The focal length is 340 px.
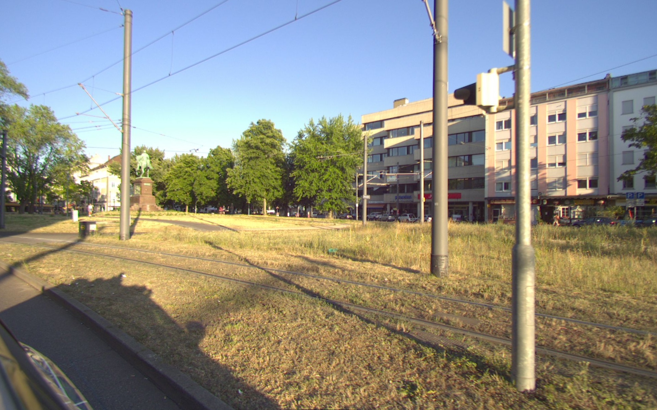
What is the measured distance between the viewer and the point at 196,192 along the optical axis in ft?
244

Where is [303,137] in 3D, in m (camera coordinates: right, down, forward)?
(-3.23, -10.27, 54.09)

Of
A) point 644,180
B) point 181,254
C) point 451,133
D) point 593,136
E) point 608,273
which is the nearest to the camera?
point 608,273

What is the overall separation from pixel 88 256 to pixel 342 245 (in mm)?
9256

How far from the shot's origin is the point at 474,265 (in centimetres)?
965

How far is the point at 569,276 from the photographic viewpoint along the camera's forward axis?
7.78 metres

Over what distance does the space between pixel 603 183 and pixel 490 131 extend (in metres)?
15.5

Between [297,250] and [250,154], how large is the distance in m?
44.7

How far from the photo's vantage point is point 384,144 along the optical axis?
246 feet

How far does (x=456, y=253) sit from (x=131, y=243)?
47.4ft

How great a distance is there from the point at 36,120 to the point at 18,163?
15019 millimetres

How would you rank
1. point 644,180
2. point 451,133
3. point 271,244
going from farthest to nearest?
point 451,133
point 644,180
point 271,244

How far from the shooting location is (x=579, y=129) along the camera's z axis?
1714 inches

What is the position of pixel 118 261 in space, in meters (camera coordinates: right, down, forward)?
(-6.08, 1.67, 10.16)

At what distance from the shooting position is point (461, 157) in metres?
60.2

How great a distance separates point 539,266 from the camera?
924 cm

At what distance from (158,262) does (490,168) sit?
50889mm

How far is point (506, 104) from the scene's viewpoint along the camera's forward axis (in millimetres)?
2797

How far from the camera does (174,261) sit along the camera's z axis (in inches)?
401

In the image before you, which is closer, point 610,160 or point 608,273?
point 608,273

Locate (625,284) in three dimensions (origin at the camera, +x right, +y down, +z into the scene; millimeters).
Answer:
(6216, 1616, 7017)

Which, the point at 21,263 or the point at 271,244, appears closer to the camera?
the point at 21,263

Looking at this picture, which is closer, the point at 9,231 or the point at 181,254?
the point at 181,254
